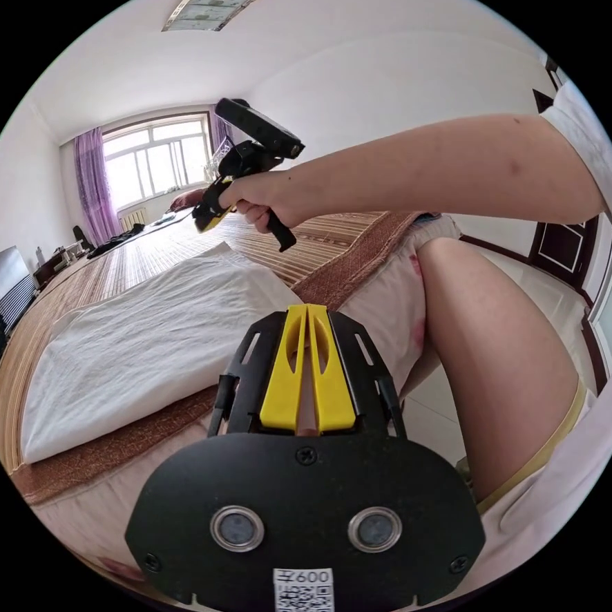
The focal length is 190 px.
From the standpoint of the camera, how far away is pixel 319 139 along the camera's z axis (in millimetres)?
2830

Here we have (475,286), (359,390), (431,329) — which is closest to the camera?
(359,390)

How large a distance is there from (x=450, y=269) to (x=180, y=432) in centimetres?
44.7

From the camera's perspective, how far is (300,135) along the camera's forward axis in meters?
2.91

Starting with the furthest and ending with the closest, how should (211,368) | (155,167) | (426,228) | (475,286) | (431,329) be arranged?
(155,167)
(426,228)
(431,329)
(475,286)
(211,368)

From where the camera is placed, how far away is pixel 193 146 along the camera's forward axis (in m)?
3.56

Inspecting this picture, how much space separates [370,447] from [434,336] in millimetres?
348

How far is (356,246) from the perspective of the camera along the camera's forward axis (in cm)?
36.0

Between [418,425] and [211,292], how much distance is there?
0.98 meters

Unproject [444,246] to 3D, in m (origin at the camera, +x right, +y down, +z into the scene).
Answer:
(0.279, -0.120, 0.326)

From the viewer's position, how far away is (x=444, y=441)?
0.61 m

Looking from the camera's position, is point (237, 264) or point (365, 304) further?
point (237, 264)

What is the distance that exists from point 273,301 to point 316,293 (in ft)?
0.20

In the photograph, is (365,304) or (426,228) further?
(426,228)

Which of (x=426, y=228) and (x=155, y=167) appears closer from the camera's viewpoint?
(x=426, y=228)

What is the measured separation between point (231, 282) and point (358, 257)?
0.22 meters

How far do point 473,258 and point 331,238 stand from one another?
0.30 meters

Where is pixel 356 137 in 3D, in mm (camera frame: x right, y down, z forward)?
(832, -2748, 2441)

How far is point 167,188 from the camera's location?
11.773 feet

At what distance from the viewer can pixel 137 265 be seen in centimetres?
50.3

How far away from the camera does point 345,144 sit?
262.1 cm

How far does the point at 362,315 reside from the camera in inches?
10.23

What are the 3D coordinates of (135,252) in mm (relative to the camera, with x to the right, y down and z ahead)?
(-771, -243, 662)
